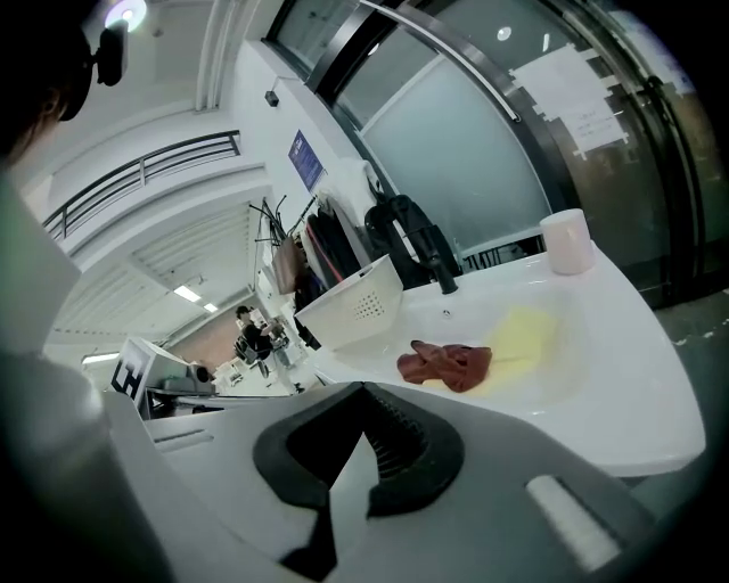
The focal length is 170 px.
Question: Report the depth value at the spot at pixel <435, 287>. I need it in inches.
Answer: 19.7

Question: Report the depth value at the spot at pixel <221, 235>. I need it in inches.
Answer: 91.9

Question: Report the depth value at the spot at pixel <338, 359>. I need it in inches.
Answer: 17.8

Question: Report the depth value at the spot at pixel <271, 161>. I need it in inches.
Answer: 57.8

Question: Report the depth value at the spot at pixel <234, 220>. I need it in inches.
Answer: 88.4

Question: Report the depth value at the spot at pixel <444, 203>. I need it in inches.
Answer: 40.7

